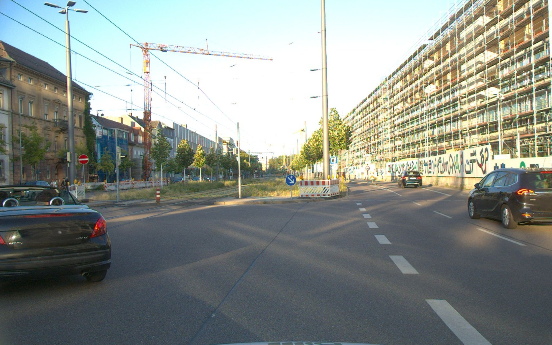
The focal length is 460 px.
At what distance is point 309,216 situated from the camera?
658 inches

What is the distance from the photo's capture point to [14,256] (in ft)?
18.0

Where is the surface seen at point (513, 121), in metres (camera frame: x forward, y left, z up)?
(50.34, -25.27, 4.97)

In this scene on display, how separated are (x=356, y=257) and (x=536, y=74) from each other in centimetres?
4546

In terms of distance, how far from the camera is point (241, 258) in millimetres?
8581

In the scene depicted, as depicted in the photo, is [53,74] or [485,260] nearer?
[485,260]

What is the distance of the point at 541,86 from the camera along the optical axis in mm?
41249

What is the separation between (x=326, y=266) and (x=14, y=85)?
58.1 metres

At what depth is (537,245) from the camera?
975 cm

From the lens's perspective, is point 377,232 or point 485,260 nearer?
point 485,260

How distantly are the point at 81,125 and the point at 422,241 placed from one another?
72.6m

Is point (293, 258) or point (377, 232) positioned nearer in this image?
point (293, 258)

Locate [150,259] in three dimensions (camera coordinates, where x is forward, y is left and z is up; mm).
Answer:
(8475, 2377, -1566)

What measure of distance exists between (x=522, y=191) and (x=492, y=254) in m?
4.22

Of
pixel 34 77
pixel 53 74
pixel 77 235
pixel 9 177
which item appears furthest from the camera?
pixel 53 74

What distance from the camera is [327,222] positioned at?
14519mm

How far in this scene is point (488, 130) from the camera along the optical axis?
50.1m

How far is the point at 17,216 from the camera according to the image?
562 cm

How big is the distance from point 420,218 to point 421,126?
6470 cm

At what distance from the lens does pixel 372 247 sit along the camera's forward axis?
9.48m

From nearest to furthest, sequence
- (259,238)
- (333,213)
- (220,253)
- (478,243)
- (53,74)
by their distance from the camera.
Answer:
(220,253), (478,243), (259,238), (333,213), (53,74)

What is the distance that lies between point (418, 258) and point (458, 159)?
32.0m

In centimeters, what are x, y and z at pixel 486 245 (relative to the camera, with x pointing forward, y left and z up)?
(971, -430, -151)
